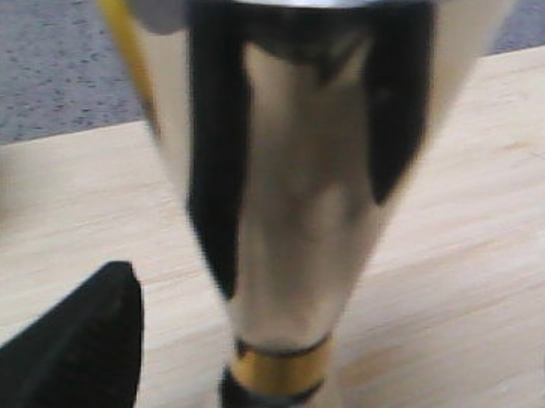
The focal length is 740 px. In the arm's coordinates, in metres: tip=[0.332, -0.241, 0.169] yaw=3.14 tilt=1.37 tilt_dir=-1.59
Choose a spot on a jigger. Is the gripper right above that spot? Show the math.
Jigger: pixel (304, 8)
Where the gripper would land: (351, 316)
Offset right in the picture ≈ -0.011 m
Offset up in the picture ≈ -0.028 m (measured in the arm's xy plane; from this camera angle, the point appears above the landing spot)
Picture right, in the arm's axes = (cos(yaw), sin(yaw)) = (cos(3.14), sin(3.14)) = (-1.000, 0.002)
Picture up, in the arm's axes = (-sin(yaw), cos(yaw)) = (-0.002, -1.000)
Move = offset right * picture right + offset up * picture up = -0.011 * (-1.000, 0.002) + (-0.028) * (-0.002, -1.000) = (0.011, 0.028) m
Target = tip + move = (0.332, -0.241) + (0.011, 0.028) = (0.343, -0.213) m
Distance to move = sqrt(0.011^2 + 0.028^2) = 0.030 m
Lined up (within 0.02 m)? 0.030 >= 0.02, so no
